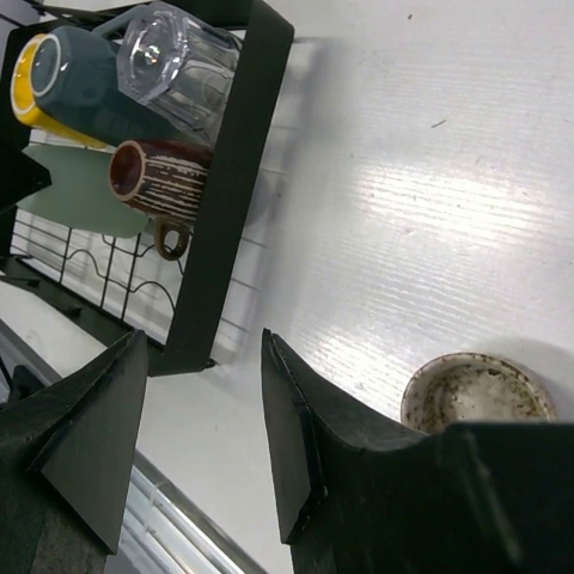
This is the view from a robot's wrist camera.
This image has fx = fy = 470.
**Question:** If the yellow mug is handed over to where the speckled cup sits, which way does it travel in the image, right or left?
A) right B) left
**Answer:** A

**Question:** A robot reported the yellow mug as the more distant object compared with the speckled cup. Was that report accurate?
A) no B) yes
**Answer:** B

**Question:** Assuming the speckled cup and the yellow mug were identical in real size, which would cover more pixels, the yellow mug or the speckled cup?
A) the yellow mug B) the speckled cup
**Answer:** B

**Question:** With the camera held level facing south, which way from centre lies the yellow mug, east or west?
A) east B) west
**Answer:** A

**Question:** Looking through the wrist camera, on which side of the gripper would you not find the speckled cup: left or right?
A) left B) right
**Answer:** A

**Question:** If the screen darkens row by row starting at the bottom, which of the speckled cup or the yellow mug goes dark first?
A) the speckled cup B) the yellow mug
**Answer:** A

